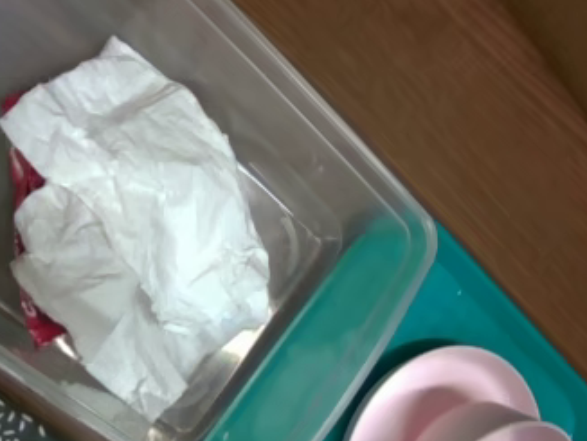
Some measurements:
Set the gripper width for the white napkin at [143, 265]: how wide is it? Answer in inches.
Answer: roughly 6.9 inches
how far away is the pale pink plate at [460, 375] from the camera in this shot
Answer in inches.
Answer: roughly 17.3 inches
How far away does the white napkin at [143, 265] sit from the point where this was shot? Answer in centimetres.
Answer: roughly 30.6 centimetres
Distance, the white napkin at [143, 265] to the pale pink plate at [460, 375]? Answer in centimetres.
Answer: roughly 26.9 centimetres
